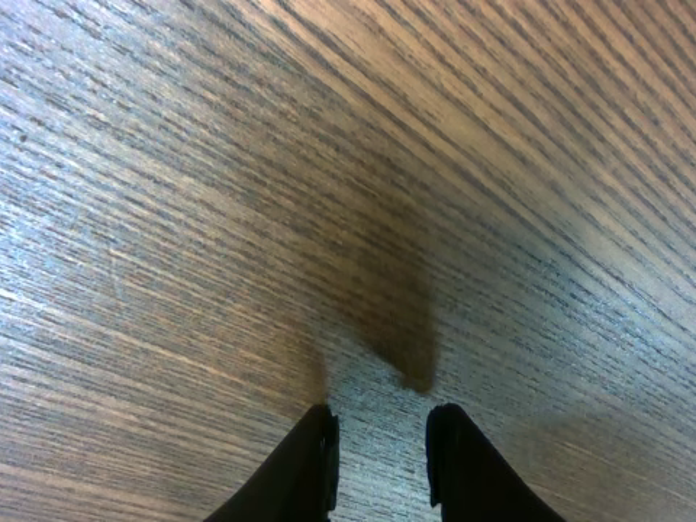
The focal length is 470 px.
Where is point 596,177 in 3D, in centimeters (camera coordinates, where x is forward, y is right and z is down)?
(8.8, 4.9, -1.6)

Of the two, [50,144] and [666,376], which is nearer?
[50,144]

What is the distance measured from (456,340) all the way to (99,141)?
0.07 m

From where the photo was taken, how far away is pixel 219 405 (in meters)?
0.10

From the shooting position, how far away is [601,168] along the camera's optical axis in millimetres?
87

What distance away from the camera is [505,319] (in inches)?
3.83

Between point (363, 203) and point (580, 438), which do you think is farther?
point (580, 438)

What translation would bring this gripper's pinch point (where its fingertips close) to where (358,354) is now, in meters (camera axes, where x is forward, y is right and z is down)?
(0.001, -0.005, -0.015)

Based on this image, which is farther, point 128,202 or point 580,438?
point 580,438

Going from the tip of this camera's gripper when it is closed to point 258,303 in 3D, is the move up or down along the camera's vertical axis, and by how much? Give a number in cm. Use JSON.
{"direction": "up", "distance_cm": 2.6}

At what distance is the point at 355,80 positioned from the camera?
0.08m

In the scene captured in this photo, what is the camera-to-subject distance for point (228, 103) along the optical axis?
0.246ft

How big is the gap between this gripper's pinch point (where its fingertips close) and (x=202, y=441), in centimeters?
3.8

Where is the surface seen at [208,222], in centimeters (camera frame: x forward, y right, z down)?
(8.2, -2.3, -0.6)

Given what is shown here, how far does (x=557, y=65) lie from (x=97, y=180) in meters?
0.08

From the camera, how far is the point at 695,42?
0.08m

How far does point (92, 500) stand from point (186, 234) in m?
0.06

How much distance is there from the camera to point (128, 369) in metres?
0.09

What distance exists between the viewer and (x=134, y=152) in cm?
7.6

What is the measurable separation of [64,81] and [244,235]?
3.4cm

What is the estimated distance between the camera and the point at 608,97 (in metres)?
0.08

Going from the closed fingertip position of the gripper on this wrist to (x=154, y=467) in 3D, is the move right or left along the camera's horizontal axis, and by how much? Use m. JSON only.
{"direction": "left", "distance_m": 0.047}

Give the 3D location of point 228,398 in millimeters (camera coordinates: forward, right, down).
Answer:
(95, -23, 27)
